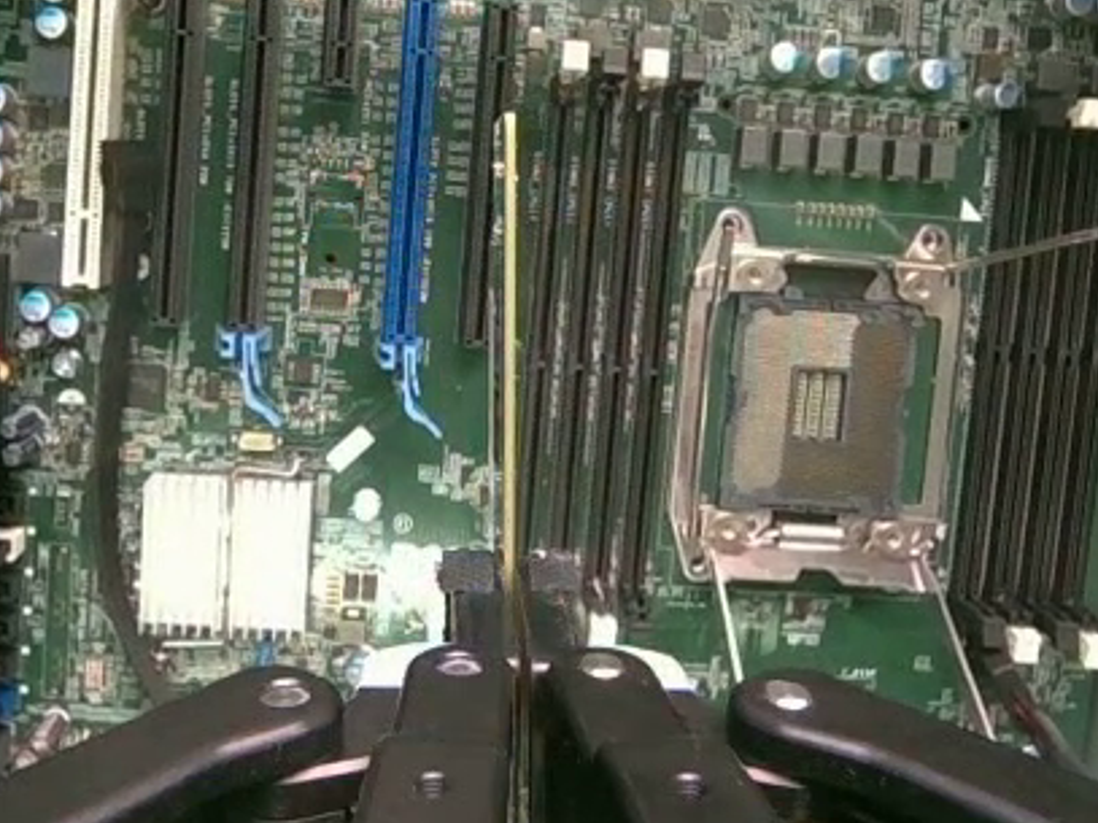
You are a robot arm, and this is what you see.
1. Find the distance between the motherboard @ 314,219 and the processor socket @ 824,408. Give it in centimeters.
Approximately 14.8 centimetres.
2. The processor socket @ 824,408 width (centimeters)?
Approximately 7.7 centimetres.
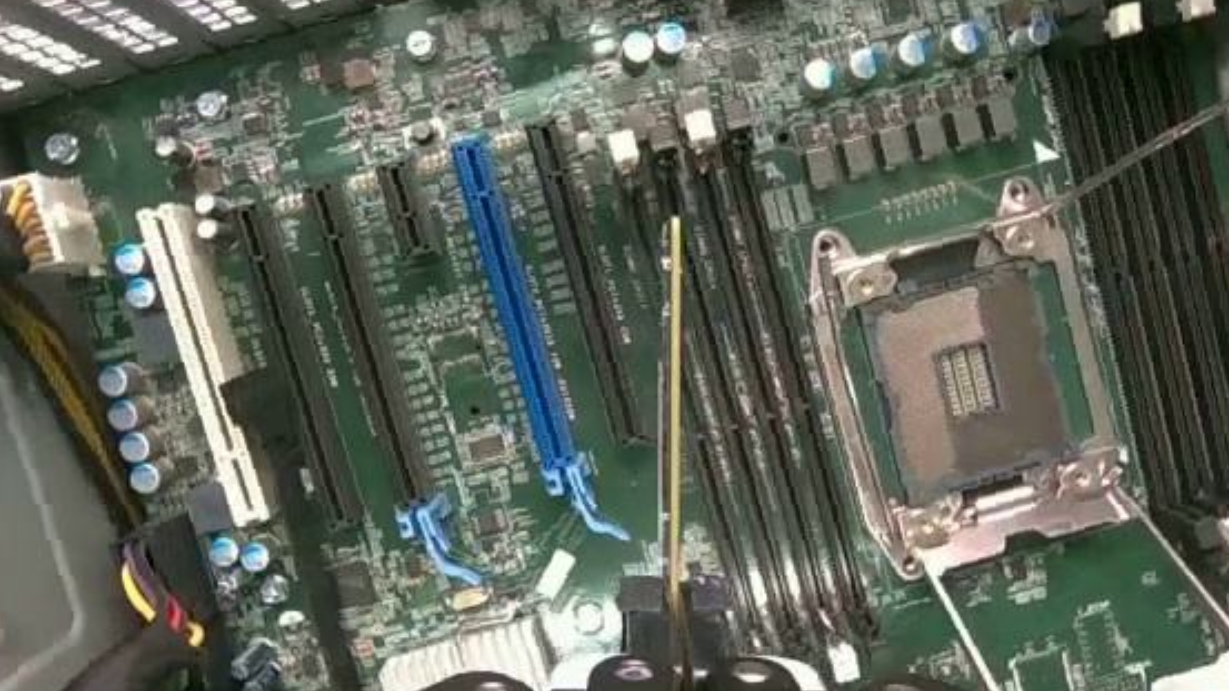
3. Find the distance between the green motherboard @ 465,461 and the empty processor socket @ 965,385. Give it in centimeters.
Approximately 14.2 centimetres.
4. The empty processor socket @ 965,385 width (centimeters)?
Approximately 7.7 centimetres.
